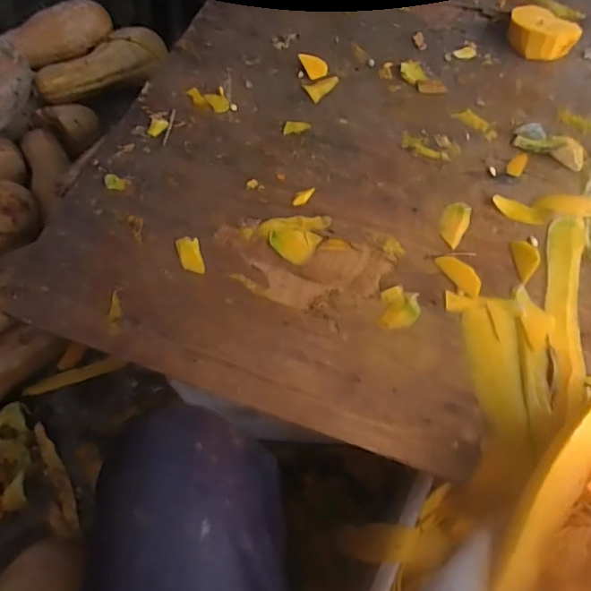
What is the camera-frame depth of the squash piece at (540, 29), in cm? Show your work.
Edge pixels: (507, 33), (582, 33)
Actual span across the line of sight ≈ 9.4 cm
Span in the image = 582 - 507 = 75 px
Focal length ≈ 500 px
Depth = focal length × actual span / span in the image = 500 × 9.4 / 75 = 62.7 cm
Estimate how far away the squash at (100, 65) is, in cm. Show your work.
Edge pixels: (42, 99), (161, 40)
Actual span across the line of sight ≈ 28.5 cm
Span in the image = √((161 - 42)² + (99 - 40)²) = 133 px
Depth = focal length × actual span / span in the image = 500 × 28.5 / 133 = 107.1 cm
